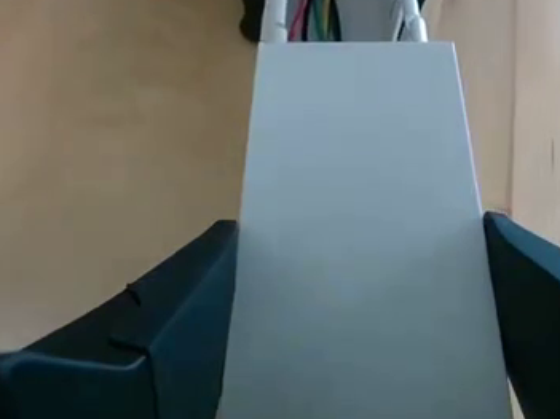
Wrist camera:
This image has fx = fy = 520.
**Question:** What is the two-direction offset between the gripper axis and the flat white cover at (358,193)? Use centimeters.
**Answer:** left by 0.5 cm and up by 1.6 cm

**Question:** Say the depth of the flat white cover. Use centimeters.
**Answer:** roughly 9.8 cm

